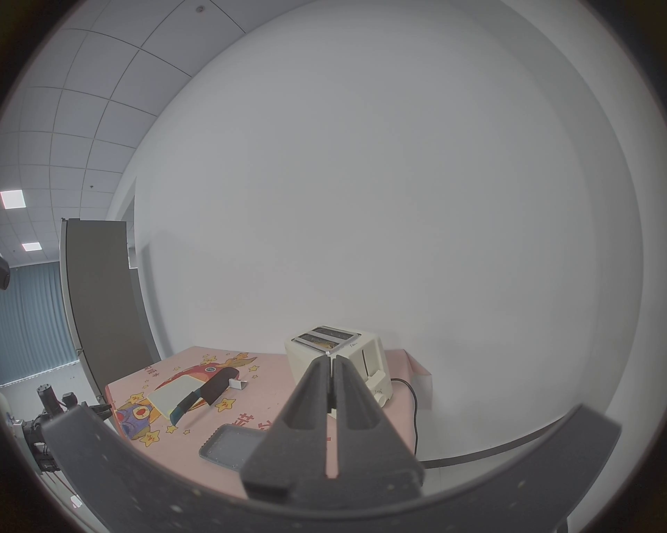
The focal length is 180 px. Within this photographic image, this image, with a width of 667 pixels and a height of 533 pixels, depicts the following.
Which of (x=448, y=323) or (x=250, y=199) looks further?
(x=250, y=199)

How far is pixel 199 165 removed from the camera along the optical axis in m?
0.725

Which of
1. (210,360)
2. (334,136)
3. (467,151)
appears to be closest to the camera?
(467,151)

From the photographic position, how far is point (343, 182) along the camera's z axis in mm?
526

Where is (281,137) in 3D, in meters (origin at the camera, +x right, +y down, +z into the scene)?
(-0.191, -0.477, 0.567)

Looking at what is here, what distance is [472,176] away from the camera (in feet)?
1.286

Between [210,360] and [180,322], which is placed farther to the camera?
[180,322]

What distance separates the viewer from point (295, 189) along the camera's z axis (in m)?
0.579

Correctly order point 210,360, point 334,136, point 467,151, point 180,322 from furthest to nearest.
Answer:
point 180,322 → point 210,360 → point 334,136 → point 467,151

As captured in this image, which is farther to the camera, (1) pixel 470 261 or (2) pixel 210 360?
(2) pixel 210 360

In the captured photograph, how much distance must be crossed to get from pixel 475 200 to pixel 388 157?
0.276 meters

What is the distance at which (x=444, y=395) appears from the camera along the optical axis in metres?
0.485

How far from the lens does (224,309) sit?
2.491 feet

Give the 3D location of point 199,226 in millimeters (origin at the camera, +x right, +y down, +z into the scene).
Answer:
(-658, -195, 751)

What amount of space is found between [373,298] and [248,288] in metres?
0.497

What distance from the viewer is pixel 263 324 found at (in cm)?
69.0

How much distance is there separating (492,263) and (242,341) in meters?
0.997

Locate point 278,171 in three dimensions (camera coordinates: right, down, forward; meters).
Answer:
(-0.196, -0.338, 0.586)

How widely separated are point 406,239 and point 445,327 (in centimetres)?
29.0

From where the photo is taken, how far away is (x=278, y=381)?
1.537 feet

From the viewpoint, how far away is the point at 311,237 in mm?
584

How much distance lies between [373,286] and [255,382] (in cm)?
47.4

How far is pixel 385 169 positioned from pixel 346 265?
313 mm
